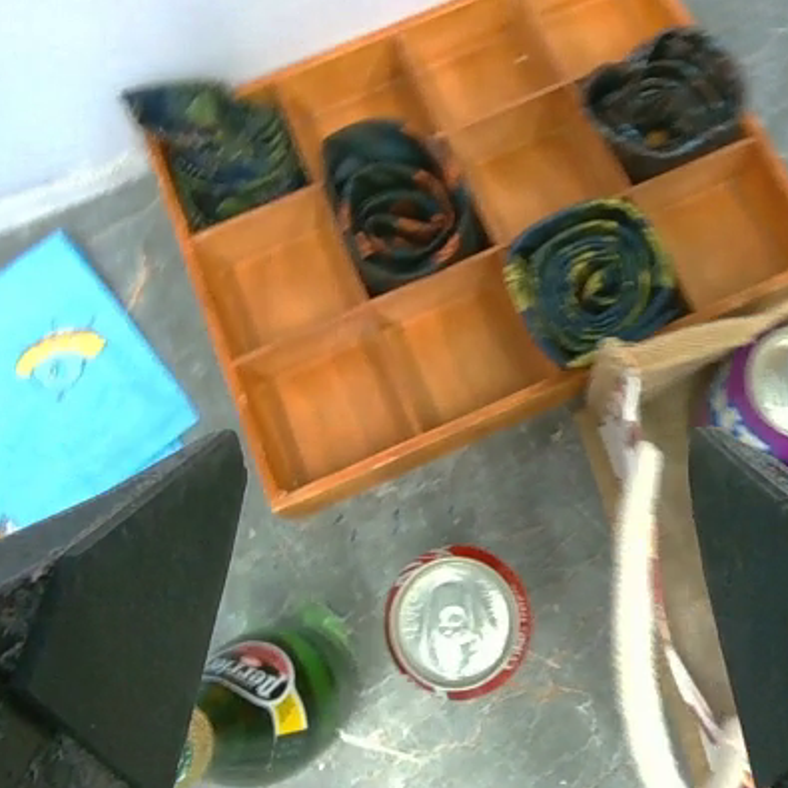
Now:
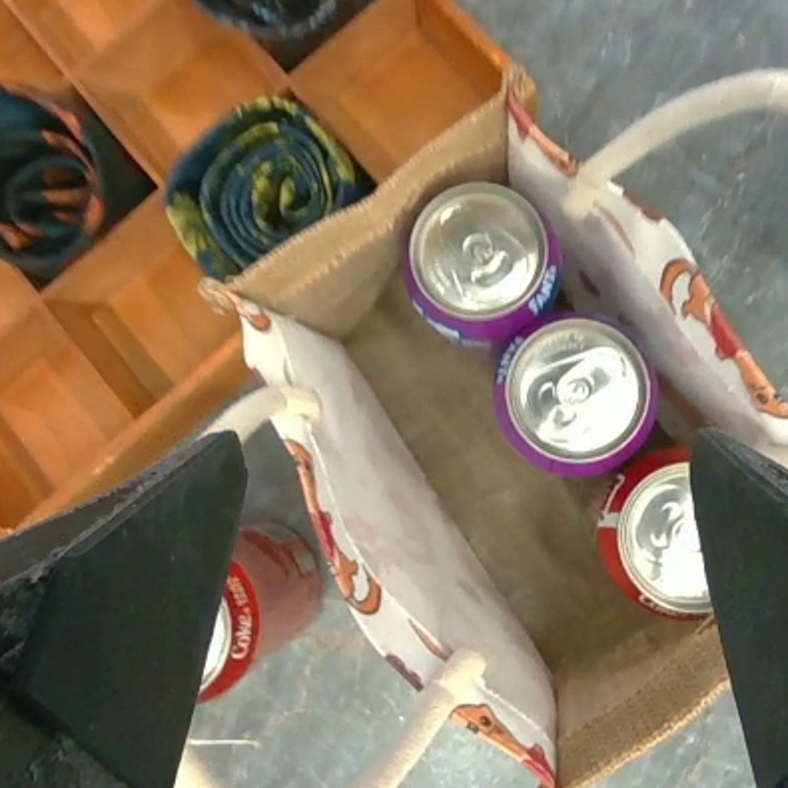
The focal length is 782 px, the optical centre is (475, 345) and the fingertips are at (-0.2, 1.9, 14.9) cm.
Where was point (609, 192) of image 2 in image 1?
out of view
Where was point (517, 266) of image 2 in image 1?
out of view
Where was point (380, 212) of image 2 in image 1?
[753, 327]
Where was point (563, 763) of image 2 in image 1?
out of view
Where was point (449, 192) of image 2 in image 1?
out of view
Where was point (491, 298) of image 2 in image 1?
out of view
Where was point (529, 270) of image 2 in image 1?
out of view
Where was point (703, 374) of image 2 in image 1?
out of view
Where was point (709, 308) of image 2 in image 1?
out of view
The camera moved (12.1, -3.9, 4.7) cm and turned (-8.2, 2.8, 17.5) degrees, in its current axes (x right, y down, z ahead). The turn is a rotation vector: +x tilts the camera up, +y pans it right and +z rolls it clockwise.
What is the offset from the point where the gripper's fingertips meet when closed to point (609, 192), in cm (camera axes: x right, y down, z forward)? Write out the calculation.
In image 1: out of view, so can't triangulate
Depth ≈ 26.5 cm
Right of the camera = (x − centre x) × depth / focal length = (609 − 475) × 26.5 / 782 = 4.5 cm
Down from the camera = (y − centre y) × depth / focal length = (192 − 345) × 26.5 / 782 = -5.2 cm
From the fingertips = (right, down, depth) − fingertips = (4.5, -5.2, 26.5) − (-0.2, 1.9, 14.9) = (4.7, -7.1, 11.6) cm
Would closing now pinch that exact spot? no
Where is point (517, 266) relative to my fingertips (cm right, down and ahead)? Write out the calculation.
In image 1: out of view, so can't triangulate
Depth ≈ 30.3 cm
Right of the camera = (x − centre x) × depth / focal length = (517 − 475) × 30.3 / 782 = 1.6 cm
Down from the camera = (y − centre y) × depth / focal length = (266 − 345) × 30.3 / 782 = -3.1 cm
From the fingertips = (right, down, depth) − fingertips = (1.6, -3.1, 30.3) − (-0.2, 1.9, 14.9) = (1.8, -5.0, 15.4) cm
Would closing now pinch that exact spot? no
